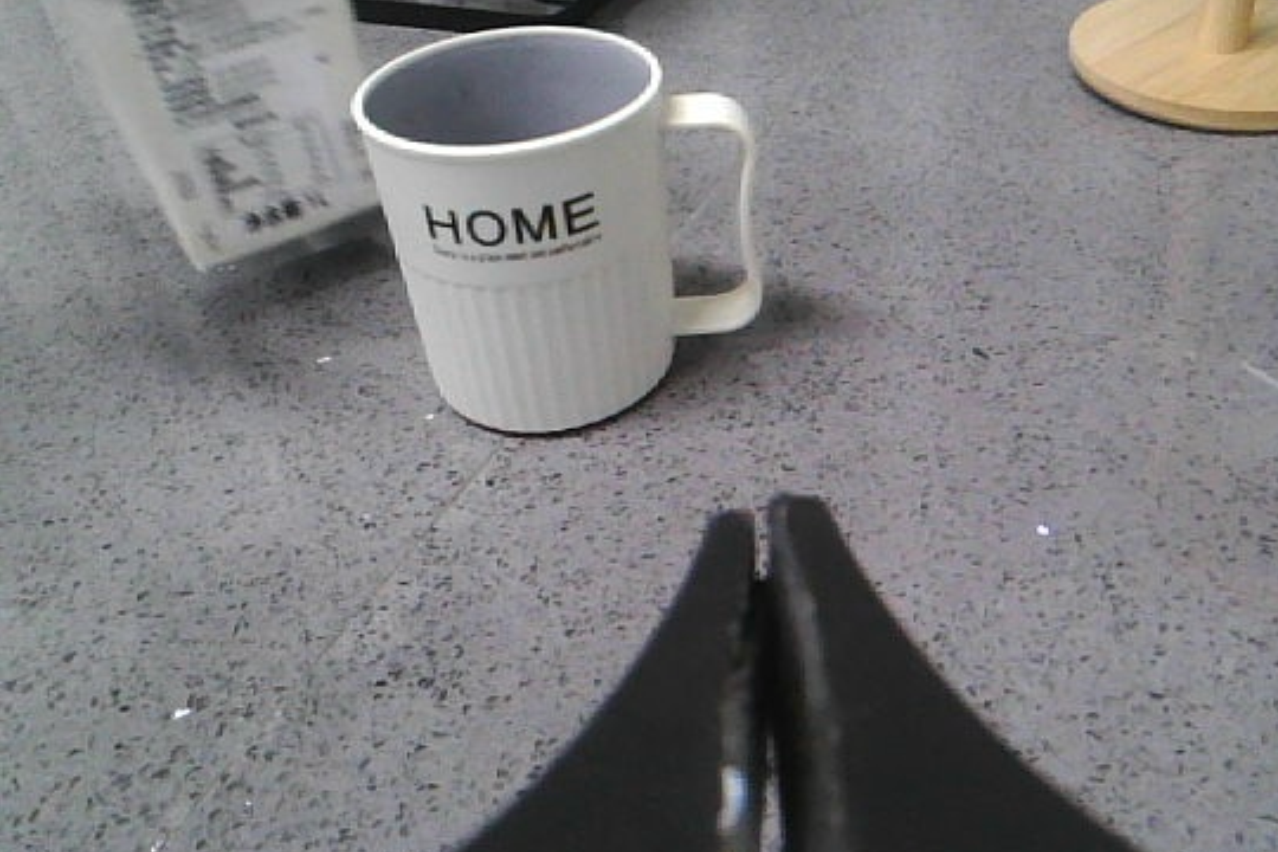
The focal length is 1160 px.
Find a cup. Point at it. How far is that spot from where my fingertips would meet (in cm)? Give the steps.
Where the fingertips would meet: at (777, 592), depth ≈ 11.7 cm
Cup: at (531, 240), depth ≈ 30.1 cm
Ahead = object depth − fingertip depth = 30.1 − 11.7 = 18.4 cm
Right of the fingertips ≈ -5.9 cm
Down from the fingertips ≈ -4.0 cm
Total distance = √(ahead² + right² + down²) = √(18.4² + (-5.9)² + (-4.0)²) = 19.7 cm
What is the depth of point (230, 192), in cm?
36.5
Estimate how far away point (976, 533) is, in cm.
30.1
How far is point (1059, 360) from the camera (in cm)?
35.8
